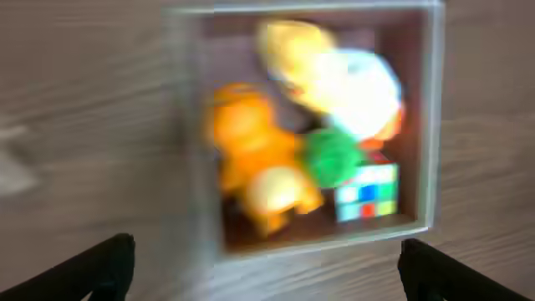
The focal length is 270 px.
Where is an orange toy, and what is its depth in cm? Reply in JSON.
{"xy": [264, 176], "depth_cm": 24.4}
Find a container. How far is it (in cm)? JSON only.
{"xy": [390, 28], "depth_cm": 25.6}
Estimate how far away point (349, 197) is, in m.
0.263
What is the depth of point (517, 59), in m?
0.324
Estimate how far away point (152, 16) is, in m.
0.262
